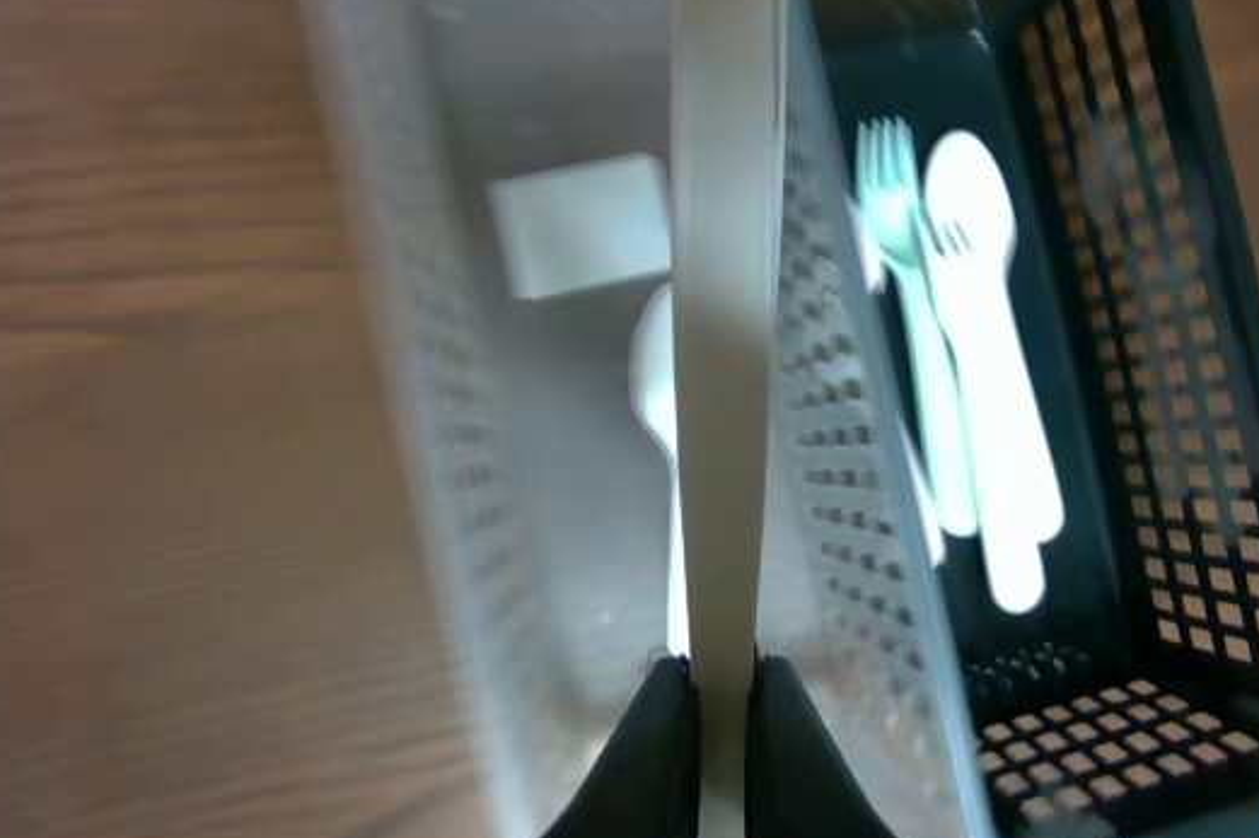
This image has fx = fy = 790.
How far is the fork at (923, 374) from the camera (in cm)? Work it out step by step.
Actual span ≈ 16.0 cm
Endpoints: (876, 122), (953, 533)
Apparent span = √((953 − 876)² + (533 − 122)²) = 418 px
Distance = focal length × actual span / apparent span = 790 × 16.0 / 418 = 30.2 cm
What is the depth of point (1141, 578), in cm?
29.8
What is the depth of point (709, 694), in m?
0.080
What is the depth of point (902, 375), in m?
0.300
